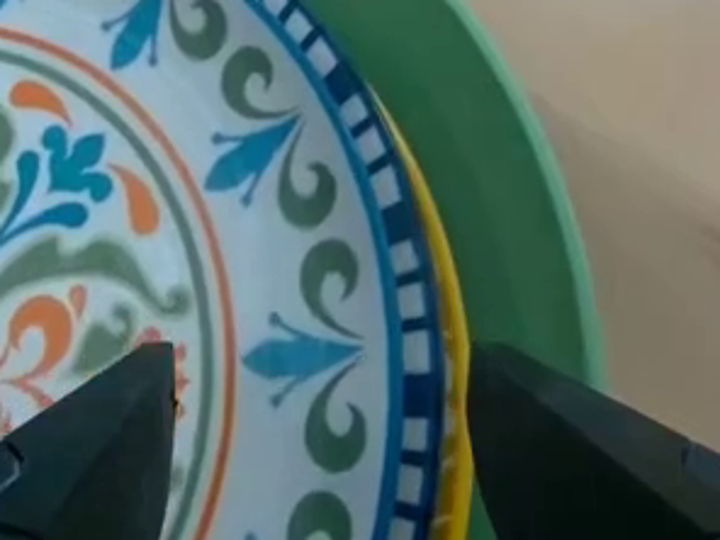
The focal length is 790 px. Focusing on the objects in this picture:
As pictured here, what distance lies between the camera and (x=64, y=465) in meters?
0.07

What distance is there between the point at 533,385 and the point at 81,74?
104mm

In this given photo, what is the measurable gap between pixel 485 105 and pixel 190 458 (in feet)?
0.24

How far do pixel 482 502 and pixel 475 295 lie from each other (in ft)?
0.10

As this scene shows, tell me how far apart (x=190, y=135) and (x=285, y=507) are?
0.215 ft

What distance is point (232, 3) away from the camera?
137 millimetres

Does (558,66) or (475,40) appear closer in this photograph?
(475,40)

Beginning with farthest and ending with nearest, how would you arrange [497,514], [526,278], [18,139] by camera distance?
[18,139] → [526,278] → [497,514]

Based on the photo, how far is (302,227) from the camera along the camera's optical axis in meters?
0.13

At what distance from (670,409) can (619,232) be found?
0.03 m

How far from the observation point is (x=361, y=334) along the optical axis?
0.397ft

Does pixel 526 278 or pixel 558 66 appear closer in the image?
pixel 526 278

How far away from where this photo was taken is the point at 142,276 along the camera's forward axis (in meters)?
0.14

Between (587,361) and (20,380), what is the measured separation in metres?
0.09

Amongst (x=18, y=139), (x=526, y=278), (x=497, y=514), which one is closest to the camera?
(x=497, y=514)

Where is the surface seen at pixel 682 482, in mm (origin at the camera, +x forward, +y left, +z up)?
(70, -27, -18)

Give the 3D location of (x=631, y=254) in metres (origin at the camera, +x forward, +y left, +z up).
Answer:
(0.156, -0.051, 0.003)

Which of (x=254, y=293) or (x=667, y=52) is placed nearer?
(x=254, y=293)

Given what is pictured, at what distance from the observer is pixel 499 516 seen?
9.8 centimetres

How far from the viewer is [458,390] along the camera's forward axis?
0.371 feet

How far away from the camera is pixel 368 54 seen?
0.13m

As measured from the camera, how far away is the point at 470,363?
10.6 centimetres

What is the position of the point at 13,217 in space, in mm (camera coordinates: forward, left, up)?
(142, 65, 10)
